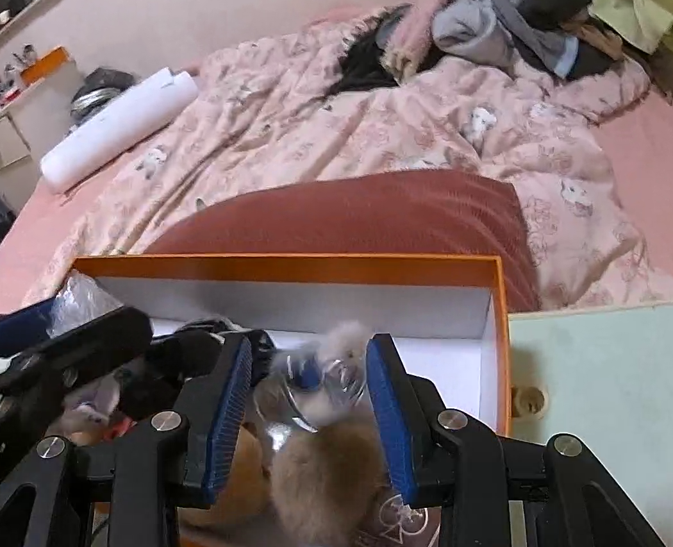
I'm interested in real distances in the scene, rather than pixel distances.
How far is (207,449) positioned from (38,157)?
1.41 meters

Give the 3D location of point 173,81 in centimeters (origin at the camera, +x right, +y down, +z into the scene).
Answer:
(-44.6, -53.0, 93.3)

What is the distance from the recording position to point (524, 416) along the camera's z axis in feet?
0.55

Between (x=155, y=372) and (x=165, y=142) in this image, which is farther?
(x=165, y=142)

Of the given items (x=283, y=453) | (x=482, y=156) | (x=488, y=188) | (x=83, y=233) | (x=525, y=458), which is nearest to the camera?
(x=525, y=458)

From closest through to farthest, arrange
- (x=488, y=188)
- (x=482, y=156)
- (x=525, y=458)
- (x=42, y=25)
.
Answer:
(x=525, y=458)
(x=488, y=188)
(x=482, y=156)
(x=42, y=25)

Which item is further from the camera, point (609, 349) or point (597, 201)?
point (597, 201)

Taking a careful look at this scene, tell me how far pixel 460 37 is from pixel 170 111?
2.493ft

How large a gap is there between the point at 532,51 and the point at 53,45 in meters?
1.59

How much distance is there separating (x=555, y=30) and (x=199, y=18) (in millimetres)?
1047

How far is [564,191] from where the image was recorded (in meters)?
0.35

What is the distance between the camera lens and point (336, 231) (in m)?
0.26

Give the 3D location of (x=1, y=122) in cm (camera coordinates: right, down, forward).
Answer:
(-109.0, -47.6, 87.2)

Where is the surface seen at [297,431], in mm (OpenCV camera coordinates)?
(-15, 63, 148)

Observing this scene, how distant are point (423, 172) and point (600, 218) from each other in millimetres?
214

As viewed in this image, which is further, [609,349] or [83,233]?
[83,233]

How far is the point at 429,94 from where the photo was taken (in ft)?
1.58

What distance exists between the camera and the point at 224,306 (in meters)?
0.21

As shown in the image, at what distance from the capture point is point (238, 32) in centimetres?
106.6

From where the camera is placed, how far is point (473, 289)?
0.535 ft

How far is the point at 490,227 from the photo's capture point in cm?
27.9

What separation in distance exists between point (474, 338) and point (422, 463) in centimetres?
13.2

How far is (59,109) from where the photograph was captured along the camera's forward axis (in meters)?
1.07
